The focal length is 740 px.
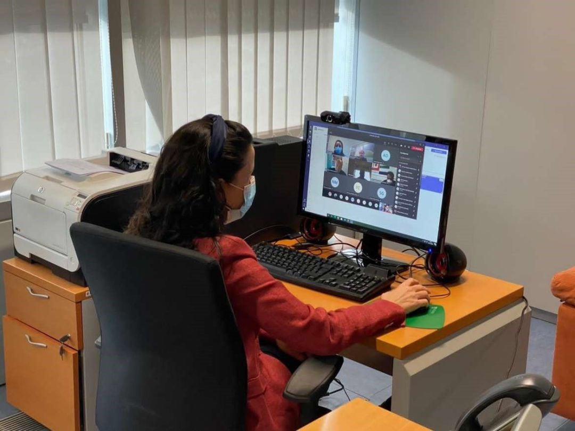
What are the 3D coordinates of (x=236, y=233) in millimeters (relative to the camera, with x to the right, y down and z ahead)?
(-171, 60, 2480)

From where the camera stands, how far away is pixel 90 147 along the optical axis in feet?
10.4

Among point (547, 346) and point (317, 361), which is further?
point (547, 346)

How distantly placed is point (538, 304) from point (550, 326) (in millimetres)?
121

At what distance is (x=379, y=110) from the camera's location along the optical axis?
163 inches

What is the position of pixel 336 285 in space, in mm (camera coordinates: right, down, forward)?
(139, 197, 2080)

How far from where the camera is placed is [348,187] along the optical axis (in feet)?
7.43

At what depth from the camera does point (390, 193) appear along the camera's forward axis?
216cm

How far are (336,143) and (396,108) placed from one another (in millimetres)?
1874

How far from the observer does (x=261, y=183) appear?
2508mm

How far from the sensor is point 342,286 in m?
2.07

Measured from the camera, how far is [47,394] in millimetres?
2500

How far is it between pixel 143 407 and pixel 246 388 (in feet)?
0.77

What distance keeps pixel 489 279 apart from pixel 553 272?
147 centimetres

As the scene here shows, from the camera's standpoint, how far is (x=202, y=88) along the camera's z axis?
3.50 metres

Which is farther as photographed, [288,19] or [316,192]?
[288,19]

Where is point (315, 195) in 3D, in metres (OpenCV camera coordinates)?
(0.09, -0.07, 2.36)

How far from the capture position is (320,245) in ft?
8.14

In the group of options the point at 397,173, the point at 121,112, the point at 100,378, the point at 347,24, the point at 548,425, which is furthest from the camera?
the point at 347,24

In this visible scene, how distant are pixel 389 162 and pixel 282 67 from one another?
182 cm

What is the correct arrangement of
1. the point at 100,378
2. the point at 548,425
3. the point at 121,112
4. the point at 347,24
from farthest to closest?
the point at 347,24, the point at 121,112, the point at 548,425, the point at 100,378

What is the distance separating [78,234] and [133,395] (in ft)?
1.23

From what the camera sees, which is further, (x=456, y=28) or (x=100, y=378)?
(x=456, y=28)
